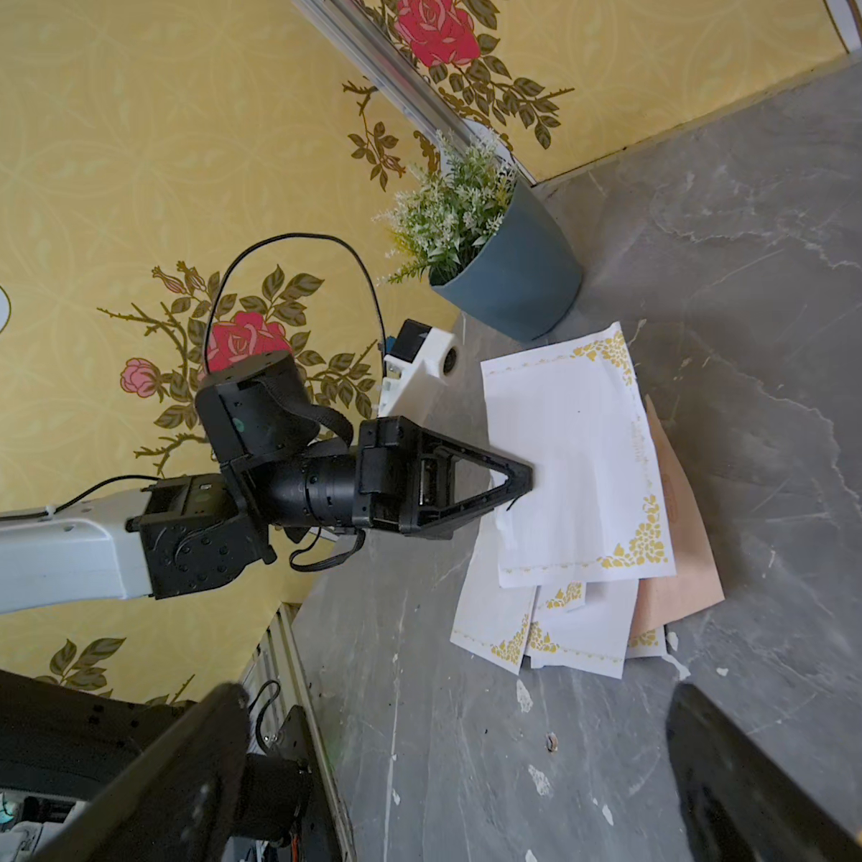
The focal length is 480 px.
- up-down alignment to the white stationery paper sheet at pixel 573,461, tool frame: down 5.2 cm
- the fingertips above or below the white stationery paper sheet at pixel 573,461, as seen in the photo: below
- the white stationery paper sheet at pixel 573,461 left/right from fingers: right 7.4 cm
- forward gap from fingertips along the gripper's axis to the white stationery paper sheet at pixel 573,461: 18.5 cm
